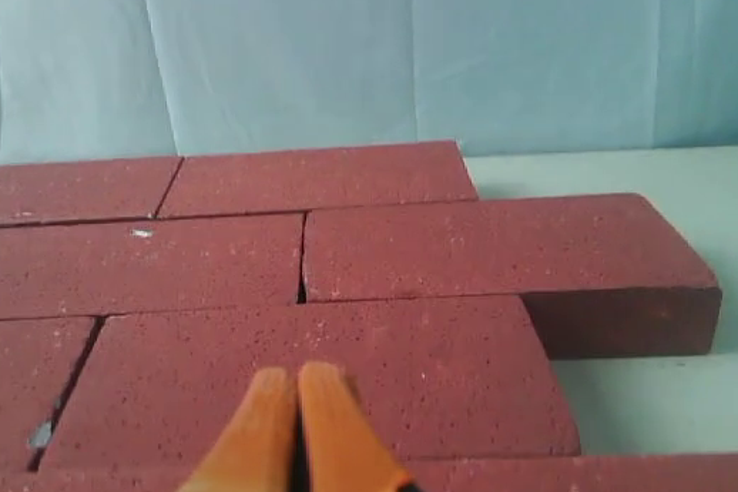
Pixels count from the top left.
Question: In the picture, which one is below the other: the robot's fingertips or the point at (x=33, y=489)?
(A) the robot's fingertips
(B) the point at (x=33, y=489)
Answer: B

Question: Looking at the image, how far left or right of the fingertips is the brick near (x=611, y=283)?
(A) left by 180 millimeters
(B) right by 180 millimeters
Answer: B

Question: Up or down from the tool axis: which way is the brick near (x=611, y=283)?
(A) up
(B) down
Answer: B

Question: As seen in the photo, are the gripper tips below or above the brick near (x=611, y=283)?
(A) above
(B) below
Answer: B

